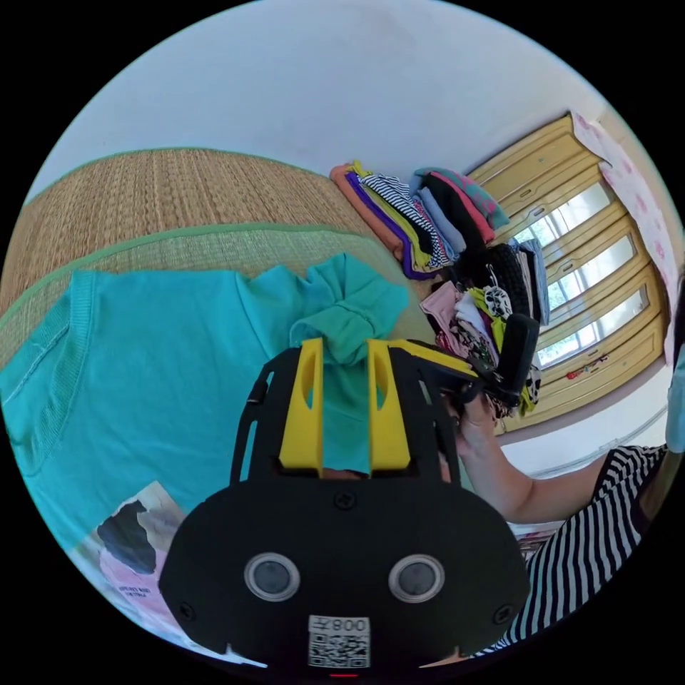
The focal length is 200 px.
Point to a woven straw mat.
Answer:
(164, 193)

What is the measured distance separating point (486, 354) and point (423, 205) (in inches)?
32.95

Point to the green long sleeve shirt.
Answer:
(157,371)

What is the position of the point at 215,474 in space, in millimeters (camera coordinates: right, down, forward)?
(-122, 116, 143)

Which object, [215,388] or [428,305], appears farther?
[428,305]

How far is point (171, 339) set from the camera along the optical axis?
153mm

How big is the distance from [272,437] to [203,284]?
20.6 cm

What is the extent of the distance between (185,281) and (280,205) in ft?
0.950

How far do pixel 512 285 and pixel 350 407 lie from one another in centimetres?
109.9

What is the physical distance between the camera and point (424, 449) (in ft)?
0.214

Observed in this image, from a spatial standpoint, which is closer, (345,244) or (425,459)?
(425,459)

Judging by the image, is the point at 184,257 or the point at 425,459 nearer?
the point at 425,459

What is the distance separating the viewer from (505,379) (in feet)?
0.601

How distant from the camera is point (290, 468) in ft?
0.201

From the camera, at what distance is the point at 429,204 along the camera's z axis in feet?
2.669

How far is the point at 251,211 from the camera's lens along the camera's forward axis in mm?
286

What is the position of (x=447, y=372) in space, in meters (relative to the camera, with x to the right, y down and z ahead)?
(0.092, 0.020, 0.167)

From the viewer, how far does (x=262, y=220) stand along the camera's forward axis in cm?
29.8

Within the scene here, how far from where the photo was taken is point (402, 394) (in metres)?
0.086
